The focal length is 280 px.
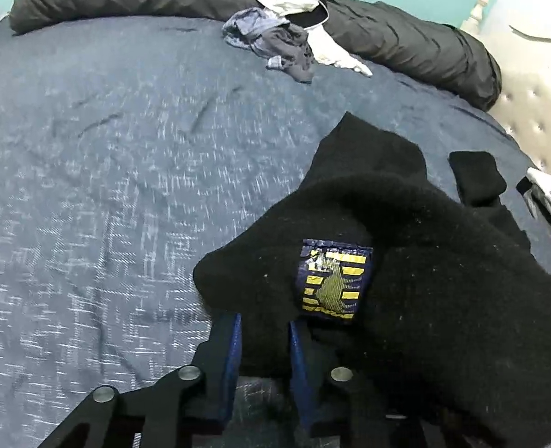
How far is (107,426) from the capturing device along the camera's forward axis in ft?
0.155

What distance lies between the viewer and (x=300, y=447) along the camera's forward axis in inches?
5.04

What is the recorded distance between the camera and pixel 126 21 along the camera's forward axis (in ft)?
1.650

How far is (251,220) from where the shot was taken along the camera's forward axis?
0.706ft

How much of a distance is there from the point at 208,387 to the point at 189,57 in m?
0.486

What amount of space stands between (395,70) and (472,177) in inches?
24.07

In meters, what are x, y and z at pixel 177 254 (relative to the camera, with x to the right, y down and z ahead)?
(-0.064, 0.020, 0.178)

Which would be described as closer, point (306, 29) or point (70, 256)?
point (70, 256)

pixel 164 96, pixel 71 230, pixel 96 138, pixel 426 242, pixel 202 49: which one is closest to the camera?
pixel 426 242

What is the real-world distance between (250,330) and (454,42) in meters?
1.214

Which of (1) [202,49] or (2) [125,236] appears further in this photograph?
(1) [202,49]

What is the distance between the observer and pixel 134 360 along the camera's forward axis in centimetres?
13.1

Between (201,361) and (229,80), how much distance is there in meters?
0.393

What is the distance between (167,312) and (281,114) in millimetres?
280

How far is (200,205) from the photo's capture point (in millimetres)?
210

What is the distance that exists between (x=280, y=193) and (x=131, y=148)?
142 mm

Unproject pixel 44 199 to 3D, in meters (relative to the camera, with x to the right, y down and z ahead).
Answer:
(-0.178, -0.023, 0.165)

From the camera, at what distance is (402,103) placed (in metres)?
0.577

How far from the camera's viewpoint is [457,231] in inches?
4.24

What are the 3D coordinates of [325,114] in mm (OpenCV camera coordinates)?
(73, -160, 389)

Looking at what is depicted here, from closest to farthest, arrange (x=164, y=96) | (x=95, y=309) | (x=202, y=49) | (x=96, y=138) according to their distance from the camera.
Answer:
1. (x=95, y=309)
2. (x=96, y=138)
3. (x=164, y=96)
4. (x=202, y=49)

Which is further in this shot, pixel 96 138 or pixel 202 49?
pixel 202 49

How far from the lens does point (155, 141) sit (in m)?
0.242
